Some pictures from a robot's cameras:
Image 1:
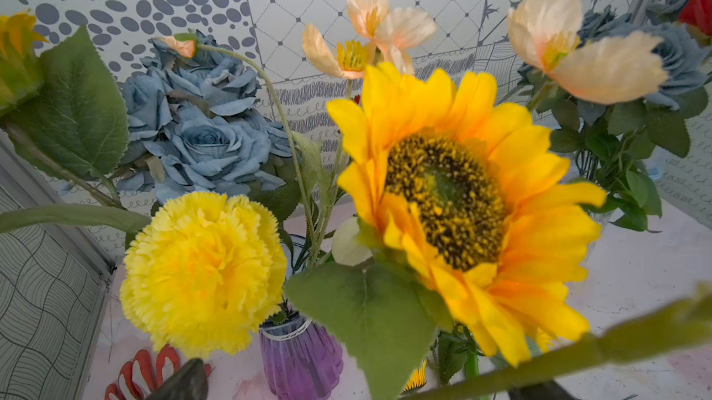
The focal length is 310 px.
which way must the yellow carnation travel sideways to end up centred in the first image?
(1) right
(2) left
(1)
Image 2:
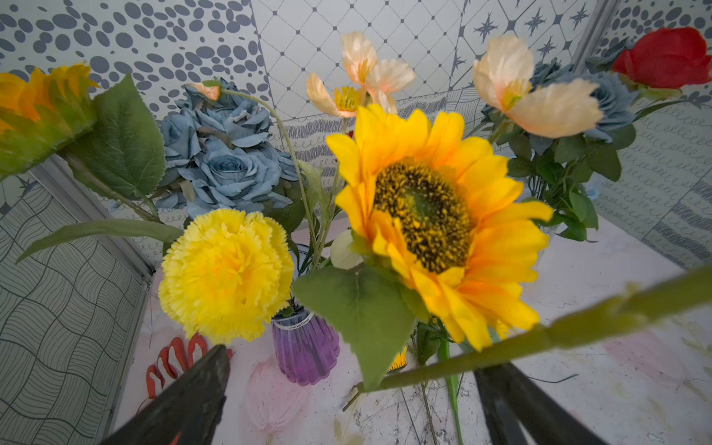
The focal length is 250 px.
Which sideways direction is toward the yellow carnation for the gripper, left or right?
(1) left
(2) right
(1)
